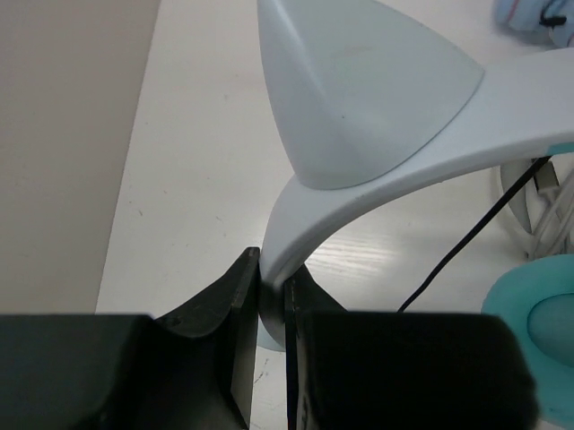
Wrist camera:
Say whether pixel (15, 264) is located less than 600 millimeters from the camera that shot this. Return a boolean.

True

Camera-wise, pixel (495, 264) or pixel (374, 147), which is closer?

That's pixel (374, 147).

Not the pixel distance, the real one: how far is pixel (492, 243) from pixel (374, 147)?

About 330 millimeters.

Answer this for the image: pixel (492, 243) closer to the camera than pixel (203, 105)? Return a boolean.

True

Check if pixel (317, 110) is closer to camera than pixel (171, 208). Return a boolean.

True

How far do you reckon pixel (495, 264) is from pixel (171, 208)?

About 391 millimeters.

